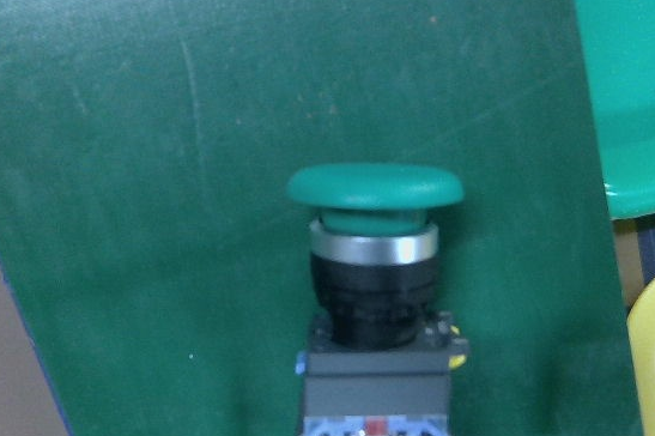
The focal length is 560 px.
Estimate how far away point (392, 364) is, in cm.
12.0
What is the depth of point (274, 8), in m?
0.13
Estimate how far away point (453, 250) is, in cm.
14.1
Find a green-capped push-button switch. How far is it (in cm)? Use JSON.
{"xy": [370, 199], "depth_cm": 11.0}
